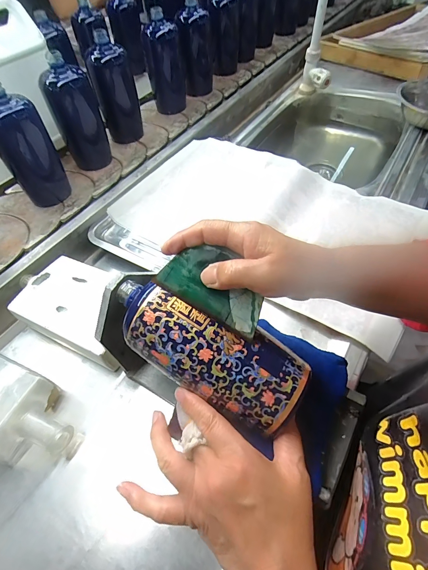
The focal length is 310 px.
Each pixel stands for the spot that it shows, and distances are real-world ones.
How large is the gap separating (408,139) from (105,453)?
2.508 feet

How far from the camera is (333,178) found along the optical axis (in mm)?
713

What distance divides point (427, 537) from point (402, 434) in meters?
0.06

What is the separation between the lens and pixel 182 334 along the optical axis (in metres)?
0.25

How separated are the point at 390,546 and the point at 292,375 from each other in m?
0.12

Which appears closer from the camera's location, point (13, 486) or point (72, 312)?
point (13, 486)

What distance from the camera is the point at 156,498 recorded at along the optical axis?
0.757 feet

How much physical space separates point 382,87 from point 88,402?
98.7cm

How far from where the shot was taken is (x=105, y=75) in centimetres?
59.9

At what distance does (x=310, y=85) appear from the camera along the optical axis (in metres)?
0.82

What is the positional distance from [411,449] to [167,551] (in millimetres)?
225

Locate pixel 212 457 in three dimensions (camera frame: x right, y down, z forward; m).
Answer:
(-0.001, 0.128, 0.228)

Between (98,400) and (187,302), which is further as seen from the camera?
(98,400)

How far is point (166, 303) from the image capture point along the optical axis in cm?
26.2

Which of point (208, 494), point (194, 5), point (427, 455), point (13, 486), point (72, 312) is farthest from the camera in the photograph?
point (194, 5)

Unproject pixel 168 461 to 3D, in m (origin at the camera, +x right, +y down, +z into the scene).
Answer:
(-0.035, 0.135, 0.235)

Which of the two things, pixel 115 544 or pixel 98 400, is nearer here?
pixel 115 544

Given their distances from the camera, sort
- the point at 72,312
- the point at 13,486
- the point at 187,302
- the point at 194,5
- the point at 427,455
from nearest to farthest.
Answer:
1. the point at 427,455
2. the point at 187,302
3. the point at 13,486
4. the point at 72,312
5. the point at 194,5

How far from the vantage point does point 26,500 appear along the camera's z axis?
30.7 centimetres

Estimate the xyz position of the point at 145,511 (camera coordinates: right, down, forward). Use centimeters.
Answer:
(-5.1, 16.7, 22.6)

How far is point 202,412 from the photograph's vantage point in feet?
0.82

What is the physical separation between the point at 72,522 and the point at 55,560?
0.092 feet

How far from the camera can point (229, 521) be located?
0.21 metres
